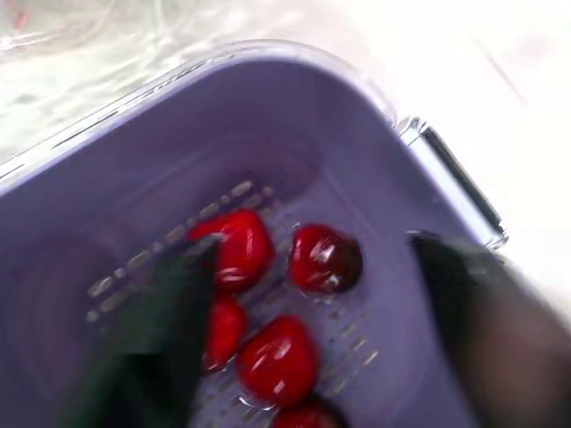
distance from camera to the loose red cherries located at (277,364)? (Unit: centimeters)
13.7 cm

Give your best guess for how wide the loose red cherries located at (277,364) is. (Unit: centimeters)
3.2 cm

